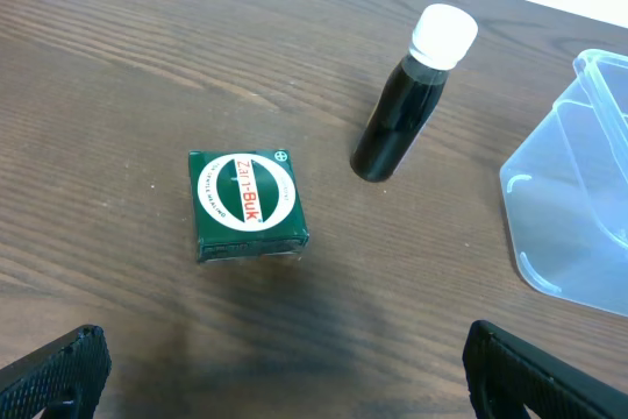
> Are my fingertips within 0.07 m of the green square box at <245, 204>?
No
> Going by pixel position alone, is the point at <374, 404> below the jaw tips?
Yes
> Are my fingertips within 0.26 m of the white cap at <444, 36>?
Yes
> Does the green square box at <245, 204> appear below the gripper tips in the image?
No
